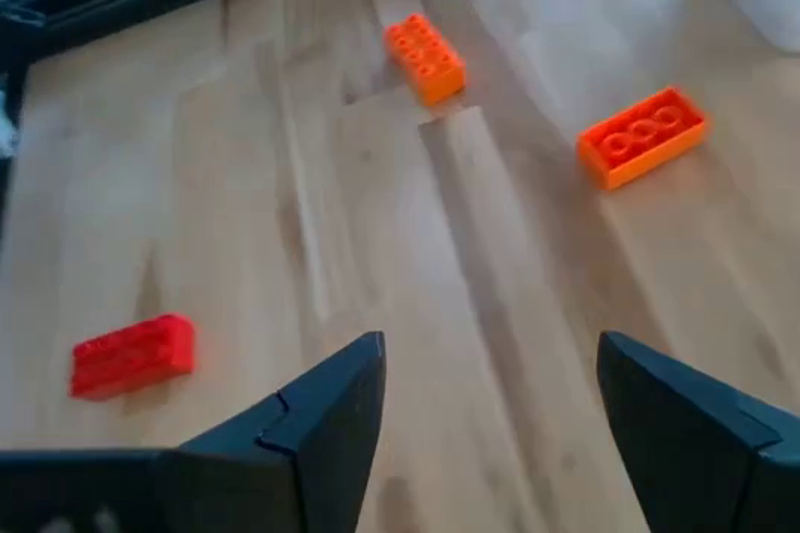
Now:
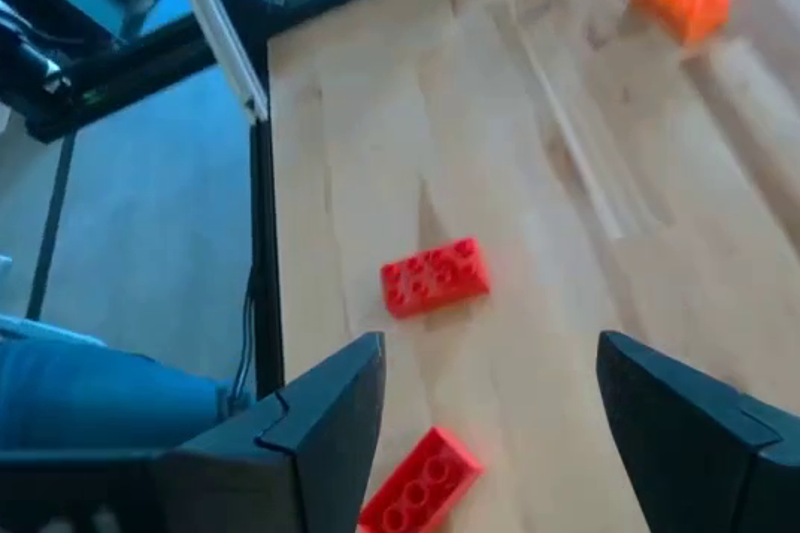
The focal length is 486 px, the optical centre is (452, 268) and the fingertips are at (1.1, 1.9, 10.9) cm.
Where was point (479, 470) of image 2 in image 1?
out of view
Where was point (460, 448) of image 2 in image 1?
out of view
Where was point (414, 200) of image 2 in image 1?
[138, 267]
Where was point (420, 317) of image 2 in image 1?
[120, 398]
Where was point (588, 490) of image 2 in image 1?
out of view
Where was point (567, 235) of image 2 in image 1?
[280, 313]
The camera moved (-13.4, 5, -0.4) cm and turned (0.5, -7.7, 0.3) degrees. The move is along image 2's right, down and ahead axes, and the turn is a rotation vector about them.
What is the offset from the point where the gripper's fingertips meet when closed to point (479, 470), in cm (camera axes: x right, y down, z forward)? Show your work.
In image 1: out of view, so can't triangulate
Estimated depth ≈ 24.8 cm
Right of the camera = (x - centre x) * depth / focal length = (479 - 452) * 24.8 / 486 = 1.4 cm
Down from the camera = (y - centre y) * depth / focal length = (470 - 268) * 24.8 / 486 = 10.3 cm
Offset = (right, down, depth) - fingertips = (1.4, 10.3, 24.8) - (1.1, 1.9, 10.9) = (0.3, 8.4, 13.9) cm
Would closing now pinch that exact spot? no
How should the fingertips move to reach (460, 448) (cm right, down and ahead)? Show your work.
In image 1: out of view, so can't triangulate
Estimated depth ≈ 24.9 cm
Right of the camera = (x - centre x) * depth / focal length = (460 - 452) * 24.9 / 486 = 0.4 cm
Down from the camera = (y - centre y) * depth / focal length = (448 - 268) * 24.9 / 486 = 9.2 cm
Offset = (right, down, depth) - fingertips = (0.4, 9.2, 24.9) - (1.1, 1.9, 10.9) = (-0.7, 7.3, 14.0) cm
Would closing now pinch that exact spot? no
